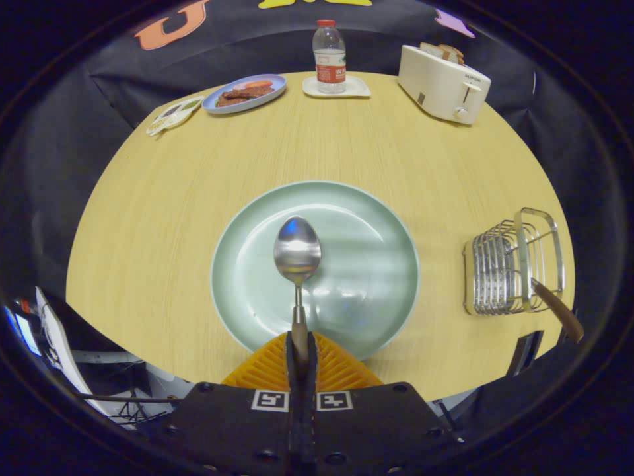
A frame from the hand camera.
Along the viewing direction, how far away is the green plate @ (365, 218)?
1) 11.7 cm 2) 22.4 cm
2
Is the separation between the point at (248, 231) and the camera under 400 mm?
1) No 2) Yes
2
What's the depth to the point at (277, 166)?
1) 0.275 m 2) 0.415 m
1
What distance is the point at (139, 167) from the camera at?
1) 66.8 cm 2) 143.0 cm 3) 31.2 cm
3
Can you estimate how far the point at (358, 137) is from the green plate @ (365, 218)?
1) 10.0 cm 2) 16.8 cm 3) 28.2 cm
2
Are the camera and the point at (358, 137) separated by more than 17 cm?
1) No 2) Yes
2
